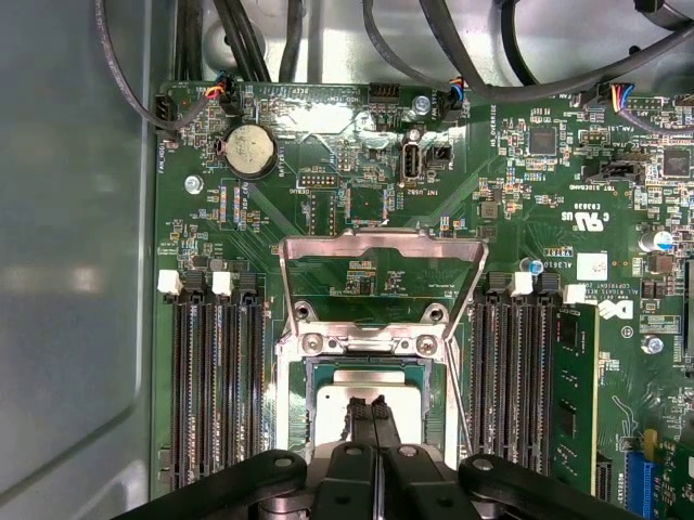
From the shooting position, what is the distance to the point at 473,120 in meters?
0.180

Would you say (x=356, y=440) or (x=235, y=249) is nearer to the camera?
(x=356, y=440)

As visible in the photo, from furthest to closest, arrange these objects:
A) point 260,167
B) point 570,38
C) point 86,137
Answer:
point 570,38, point 260,167, point 86,137

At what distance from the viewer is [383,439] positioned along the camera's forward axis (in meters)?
0.126

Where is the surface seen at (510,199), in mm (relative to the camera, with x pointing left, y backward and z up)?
(-70, -180, 29)

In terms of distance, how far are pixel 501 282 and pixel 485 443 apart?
0.227ft

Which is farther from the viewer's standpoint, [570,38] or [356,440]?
[570,38]

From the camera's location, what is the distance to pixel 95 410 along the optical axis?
0.468 ft

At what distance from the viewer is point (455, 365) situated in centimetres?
17.8

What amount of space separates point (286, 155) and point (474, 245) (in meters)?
0.092

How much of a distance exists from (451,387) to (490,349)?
2.3 cm

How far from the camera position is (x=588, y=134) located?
18.1 cm

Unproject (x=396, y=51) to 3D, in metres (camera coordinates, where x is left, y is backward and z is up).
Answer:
(-0.023, -0.193, 0.098)

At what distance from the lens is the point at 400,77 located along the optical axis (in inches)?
7.53

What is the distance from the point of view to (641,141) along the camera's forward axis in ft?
0.594

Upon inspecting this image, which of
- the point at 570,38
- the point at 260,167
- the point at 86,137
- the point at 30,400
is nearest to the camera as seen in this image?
the point at 30,400

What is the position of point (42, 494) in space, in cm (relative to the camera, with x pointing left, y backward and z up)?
(8.3, -11.8, -6.3)

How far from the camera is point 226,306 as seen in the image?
174 mm

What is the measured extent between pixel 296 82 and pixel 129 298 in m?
0.110

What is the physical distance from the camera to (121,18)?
152 millimetres

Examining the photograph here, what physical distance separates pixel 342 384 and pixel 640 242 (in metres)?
0.139

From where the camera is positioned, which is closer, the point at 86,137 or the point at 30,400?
the point at 30,400

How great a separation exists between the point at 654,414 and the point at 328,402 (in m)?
0.139
